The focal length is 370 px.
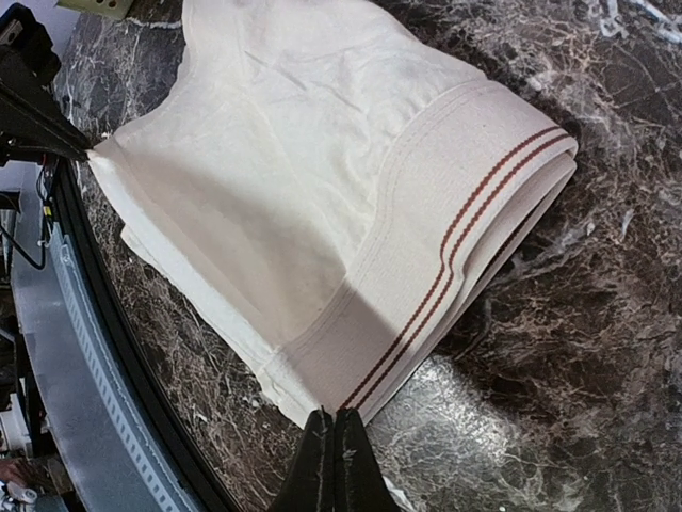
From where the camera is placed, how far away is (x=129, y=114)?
264mm

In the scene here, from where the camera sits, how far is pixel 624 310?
92 millimetres

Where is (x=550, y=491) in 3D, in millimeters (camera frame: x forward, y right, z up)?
(102, 84, -90)

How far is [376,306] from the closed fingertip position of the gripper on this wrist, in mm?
43

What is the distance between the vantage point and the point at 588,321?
9.9 cm

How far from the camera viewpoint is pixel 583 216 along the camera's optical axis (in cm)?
10.0

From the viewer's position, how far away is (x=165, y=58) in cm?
23.5

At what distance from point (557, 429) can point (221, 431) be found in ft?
0.603

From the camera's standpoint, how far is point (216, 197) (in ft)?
0.527

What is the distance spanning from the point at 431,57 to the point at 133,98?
0.265 metres

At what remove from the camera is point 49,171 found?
0.389m

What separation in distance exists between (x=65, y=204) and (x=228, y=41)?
0.344m

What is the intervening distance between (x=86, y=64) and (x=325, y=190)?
442 millimetres

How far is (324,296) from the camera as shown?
0.134 meters

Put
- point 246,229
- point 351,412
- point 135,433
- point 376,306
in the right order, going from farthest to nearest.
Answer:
point 135,433, point 246,229, point 376,306, point 351,412

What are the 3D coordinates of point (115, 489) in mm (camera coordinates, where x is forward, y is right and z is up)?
(322, -257, -278)

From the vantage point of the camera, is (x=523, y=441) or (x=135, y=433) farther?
(x=135, y=433)

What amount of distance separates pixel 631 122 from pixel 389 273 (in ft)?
0.327

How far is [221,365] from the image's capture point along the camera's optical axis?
0.197m

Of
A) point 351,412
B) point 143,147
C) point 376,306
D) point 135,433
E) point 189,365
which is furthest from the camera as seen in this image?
point 135,433

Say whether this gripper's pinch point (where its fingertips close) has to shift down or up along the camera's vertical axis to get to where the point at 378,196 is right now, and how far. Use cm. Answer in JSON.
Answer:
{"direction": "up", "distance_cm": 7.0}

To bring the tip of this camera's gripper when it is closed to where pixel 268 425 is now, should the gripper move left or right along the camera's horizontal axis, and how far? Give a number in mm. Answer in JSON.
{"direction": "left", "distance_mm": 34}

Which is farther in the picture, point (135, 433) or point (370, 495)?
point (135, 433)

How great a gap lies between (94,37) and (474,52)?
0.482 metres

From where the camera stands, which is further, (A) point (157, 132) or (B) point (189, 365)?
(B) point (189, 365)

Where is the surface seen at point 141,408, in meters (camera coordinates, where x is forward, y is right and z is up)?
(0.260, -0.159, -0.127)

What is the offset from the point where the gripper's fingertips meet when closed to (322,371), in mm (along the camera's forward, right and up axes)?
(16, -3, 16)
